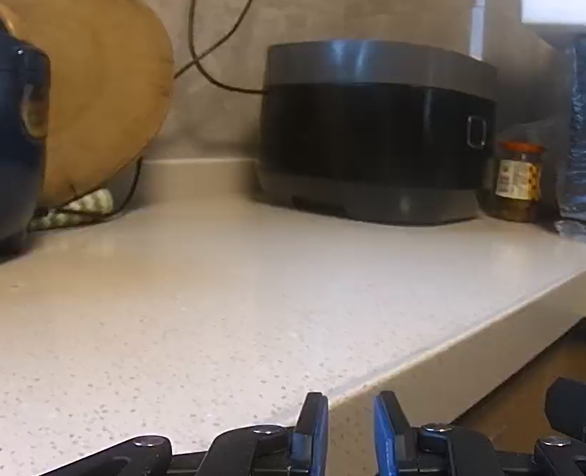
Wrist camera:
So how far away from us is the spot at (80, 393) in this picture? I need it in mm. Answer in JSON. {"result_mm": 203}
So how far away from us is the jar at (519, 180) in this picture? I need it in mm. Answer in JSON. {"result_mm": 718}
So how far away from us is the speckled beige countertop at (127, 317) in this picture? I need it in mm. Answer in JSON. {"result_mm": 293}
So how far away from us is the black cooker at (379, 131) in this picture? I need it in mm. Answer in JSON. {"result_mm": 622}
